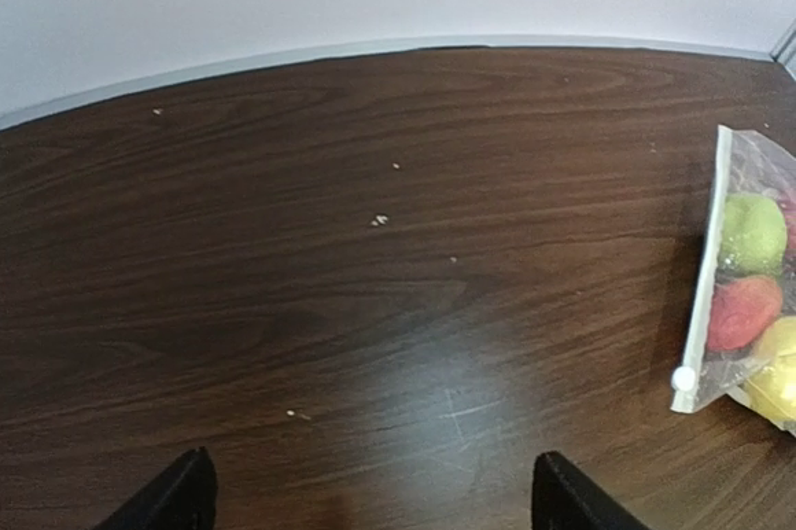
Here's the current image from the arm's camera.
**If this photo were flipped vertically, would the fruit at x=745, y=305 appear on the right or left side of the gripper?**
right

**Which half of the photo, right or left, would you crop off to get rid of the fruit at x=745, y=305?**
right

